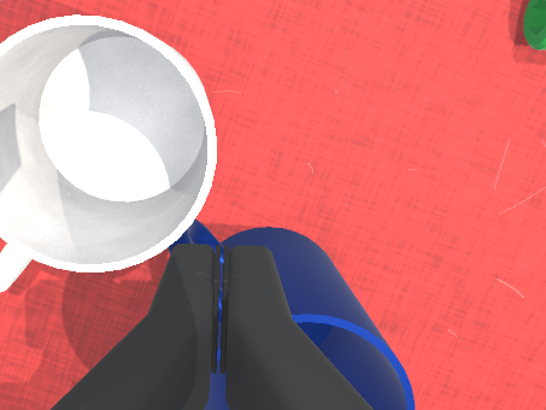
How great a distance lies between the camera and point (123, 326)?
12.86 inches

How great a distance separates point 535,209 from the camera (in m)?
0.340

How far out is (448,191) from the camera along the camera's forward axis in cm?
33.1

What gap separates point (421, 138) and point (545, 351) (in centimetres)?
14.5

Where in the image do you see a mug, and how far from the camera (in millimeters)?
(84, 146), 298 millimeters

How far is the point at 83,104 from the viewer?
0.293 meters

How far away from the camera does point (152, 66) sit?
0.293m

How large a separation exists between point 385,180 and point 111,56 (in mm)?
155

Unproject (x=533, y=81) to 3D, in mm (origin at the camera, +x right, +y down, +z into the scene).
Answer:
(134, -64, 323)

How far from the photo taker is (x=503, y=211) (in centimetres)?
33.8

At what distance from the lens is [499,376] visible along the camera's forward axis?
1.185 feet

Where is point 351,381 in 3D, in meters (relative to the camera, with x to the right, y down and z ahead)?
(0.036, 0.082, 0.289)

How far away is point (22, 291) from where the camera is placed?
0.315 m

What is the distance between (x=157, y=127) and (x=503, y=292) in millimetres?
210
